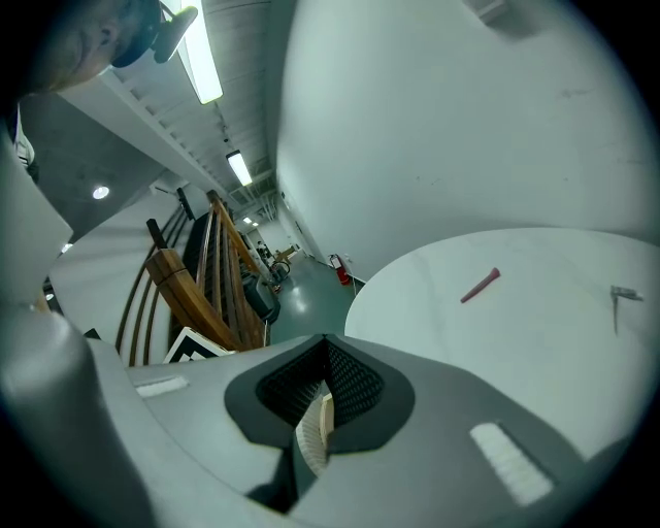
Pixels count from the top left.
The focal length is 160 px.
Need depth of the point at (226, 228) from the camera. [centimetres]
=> 226.6 cm
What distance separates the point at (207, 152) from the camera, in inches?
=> 63.3 in
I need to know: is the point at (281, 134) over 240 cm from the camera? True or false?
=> false
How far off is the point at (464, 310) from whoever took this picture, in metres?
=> 0.223 m
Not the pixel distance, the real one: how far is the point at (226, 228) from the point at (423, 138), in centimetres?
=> 270.4 cm
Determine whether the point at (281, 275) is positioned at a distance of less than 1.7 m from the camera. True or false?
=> false
